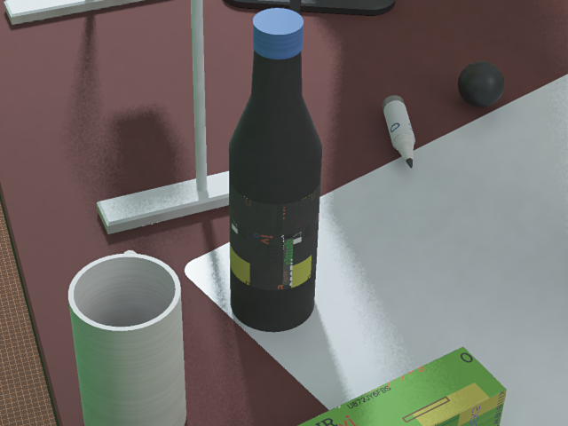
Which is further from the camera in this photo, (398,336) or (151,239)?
(151,239)

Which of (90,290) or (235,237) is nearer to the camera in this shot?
(90,290)

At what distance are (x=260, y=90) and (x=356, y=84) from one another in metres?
0.355

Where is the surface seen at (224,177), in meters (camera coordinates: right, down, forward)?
(-0.047, -0.028, 0.971)

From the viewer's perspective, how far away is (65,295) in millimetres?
883

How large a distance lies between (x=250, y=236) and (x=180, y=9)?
44.1 centimetres

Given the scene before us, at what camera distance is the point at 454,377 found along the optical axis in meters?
0.776

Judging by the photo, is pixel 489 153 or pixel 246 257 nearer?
pixel 246 257

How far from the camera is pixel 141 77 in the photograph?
1097 mm

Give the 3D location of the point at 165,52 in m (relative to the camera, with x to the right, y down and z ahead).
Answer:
(-0.108, -0.146, 1.128)

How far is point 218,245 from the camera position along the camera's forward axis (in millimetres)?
928

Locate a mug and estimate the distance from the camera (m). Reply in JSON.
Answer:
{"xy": [129, 357], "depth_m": 0.717}

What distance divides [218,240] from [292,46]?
0.788 ft

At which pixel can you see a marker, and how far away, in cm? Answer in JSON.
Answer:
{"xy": [399, 127], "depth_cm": 101.5}

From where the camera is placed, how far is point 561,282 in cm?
90.3

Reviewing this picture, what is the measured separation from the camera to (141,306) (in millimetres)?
777

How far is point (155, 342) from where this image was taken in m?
0.718

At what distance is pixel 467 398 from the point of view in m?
0.763

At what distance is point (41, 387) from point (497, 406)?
46.54 inches
